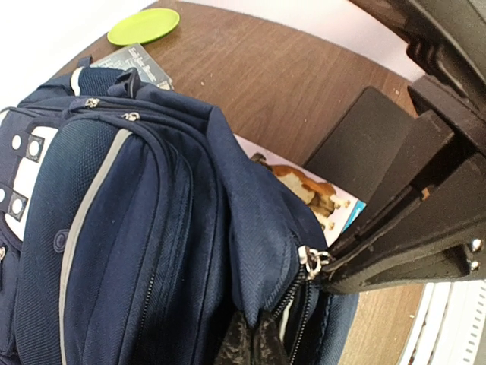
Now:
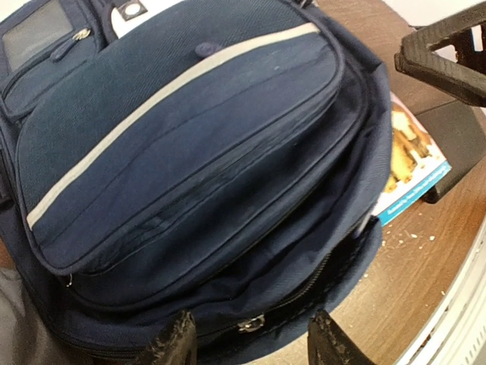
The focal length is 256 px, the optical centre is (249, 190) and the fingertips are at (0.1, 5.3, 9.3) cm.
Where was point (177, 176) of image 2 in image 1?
out of view
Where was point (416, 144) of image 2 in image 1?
[317, 204]
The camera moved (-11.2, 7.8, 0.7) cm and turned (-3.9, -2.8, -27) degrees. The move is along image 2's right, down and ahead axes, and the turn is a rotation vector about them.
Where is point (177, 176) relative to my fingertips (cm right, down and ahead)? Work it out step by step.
Match in image 1: out of view, so can't triangulate
Depth by eye ≈ 11.5 cm
Right of the camera = (x − centre x) × depth ÷ focal length = (177 − 249) × 11.5 ÷ 256 = -3.2 cm
Down from the camera = (y − centre y) × depth ÷ focal length = (176 − 190) × 11.5 ÷ 256 = -0.6 cm
Offset = (right, down, depth) − fingertips = (-3.2, -0.6, 11.5) − (0.1, 5.3, 9.3) = (-3.3, -5.9, 2.2) cm
If I closed now, would that point be between the fingertips? no
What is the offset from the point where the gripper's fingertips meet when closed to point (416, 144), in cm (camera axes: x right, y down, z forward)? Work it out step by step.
Match in image 1: (317, 204)
Lens distortion: too large to triangulate
Depth by eye ≈ 23.3 cm
Right of the camera ≈ 18.0 cm
Down from the camera ≈ -4.9 cm
Offset = (right, down, depth) − fingertips = (18.0, -4.9, 23.3) − (0.1, 5.3, 9.3) = (17.9, -10.2, 14.0) cm
If I closed now, would that point be between the fingertips? no
